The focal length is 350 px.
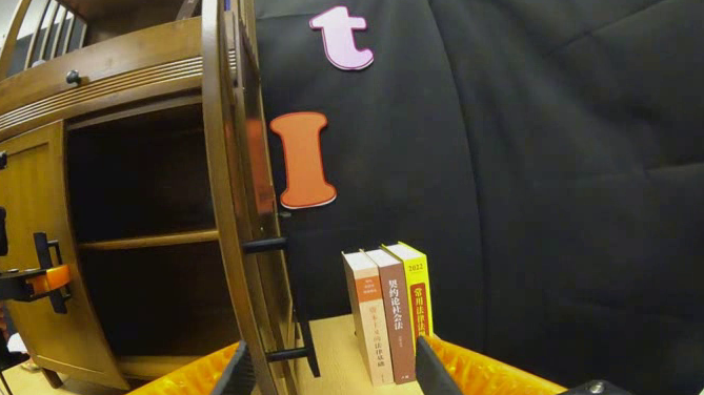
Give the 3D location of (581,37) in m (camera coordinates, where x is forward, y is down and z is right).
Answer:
(0.634, -0.468, 0.621)

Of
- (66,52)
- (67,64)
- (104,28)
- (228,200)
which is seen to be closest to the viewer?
(228,200)

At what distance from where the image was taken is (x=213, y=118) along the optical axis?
17.6cm

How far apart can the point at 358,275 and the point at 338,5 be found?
1112 mm

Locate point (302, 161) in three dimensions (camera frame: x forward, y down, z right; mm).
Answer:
(998, -124, -149)

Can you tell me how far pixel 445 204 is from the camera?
108.0 cm

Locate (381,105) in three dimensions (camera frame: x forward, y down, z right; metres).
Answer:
(1.070, -0.345, 0.101)

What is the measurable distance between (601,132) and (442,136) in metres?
0.543

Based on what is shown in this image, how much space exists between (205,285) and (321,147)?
1.890 feet

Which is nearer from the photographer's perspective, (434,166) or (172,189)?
(172,189)

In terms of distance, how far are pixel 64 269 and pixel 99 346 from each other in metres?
0.163

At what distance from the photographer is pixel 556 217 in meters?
0.827

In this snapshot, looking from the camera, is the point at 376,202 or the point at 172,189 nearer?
the point at 172,189

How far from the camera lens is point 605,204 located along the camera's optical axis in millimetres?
673

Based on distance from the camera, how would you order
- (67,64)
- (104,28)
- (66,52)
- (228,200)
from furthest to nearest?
(104,28), (66,52), (67,64), (228,200)

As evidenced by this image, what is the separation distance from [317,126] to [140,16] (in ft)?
2.483

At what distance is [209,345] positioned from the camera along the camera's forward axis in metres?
0.597

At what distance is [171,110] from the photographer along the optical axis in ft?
1.511

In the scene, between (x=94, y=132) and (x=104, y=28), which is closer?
(x=94, y=132)

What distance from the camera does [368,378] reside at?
56.9 cm

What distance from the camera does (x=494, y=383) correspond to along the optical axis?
94 mm

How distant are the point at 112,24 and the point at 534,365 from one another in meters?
1.920

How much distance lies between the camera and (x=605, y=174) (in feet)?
2.184
